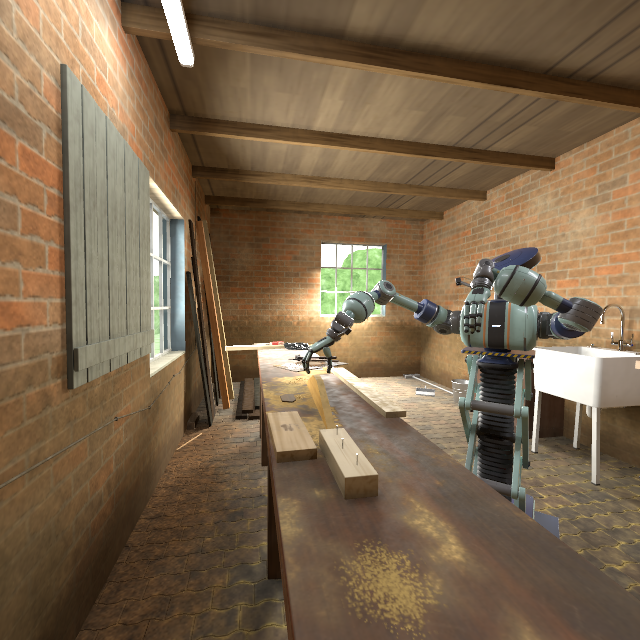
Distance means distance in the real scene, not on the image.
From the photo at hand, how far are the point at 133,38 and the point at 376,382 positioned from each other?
461.8 centimetres

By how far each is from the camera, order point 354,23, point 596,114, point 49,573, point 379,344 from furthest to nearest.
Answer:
point 379,344
point 596,114
point 354,23
point 49,573

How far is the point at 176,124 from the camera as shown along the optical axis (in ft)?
8.29

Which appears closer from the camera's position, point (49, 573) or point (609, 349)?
point (49, 573)

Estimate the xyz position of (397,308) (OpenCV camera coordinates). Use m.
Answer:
(1.291, -0.192, 5.614)

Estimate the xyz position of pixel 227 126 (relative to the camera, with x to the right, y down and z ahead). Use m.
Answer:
(-0.713, -1.492, 2.600)

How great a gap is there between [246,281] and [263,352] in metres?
2.64

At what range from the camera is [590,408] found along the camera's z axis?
2516 millimetres

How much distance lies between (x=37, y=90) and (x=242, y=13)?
115.7 centimetres

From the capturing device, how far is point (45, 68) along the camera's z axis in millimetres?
1008

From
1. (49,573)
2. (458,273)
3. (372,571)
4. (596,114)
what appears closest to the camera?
(372,571)

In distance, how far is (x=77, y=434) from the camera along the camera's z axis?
3.925 feet

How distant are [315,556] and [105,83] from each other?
186.2 centimetres

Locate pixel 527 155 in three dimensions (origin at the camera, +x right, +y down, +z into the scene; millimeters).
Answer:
(1926, -1527, 3130)

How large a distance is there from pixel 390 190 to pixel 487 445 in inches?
122.83

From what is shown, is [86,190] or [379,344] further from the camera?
[379,344]

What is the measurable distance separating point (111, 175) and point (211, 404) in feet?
8.11

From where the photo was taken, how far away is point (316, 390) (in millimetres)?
1269

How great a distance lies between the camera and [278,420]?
1.03 meters

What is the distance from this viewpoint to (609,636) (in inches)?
15.41

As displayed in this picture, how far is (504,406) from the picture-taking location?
1383 mm

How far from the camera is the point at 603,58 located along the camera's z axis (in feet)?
6.29

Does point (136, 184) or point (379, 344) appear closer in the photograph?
point (136, 184)
